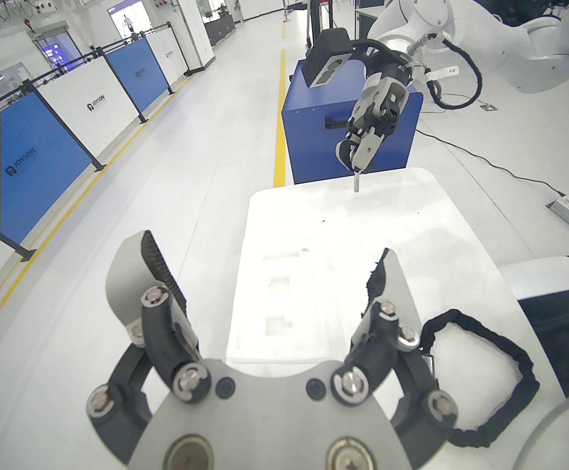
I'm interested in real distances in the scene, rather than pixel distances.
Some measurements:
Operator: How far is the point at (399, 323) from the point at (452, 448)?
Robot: ~0.41 m
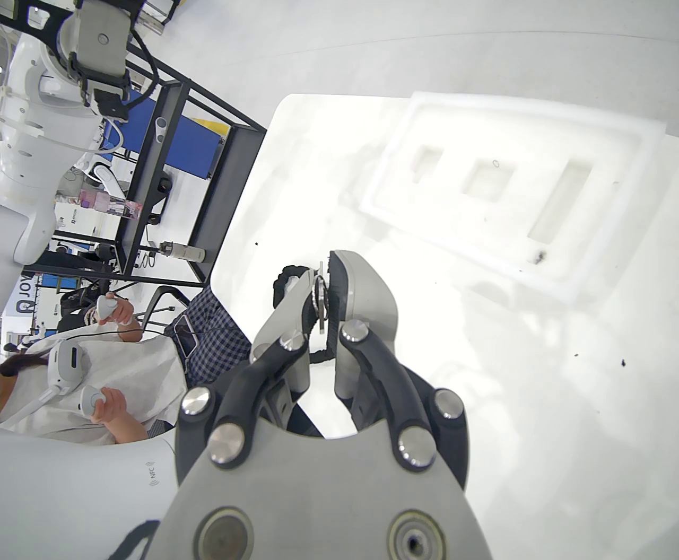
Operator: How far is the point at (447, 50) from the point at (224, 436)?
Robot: ~1.43 m
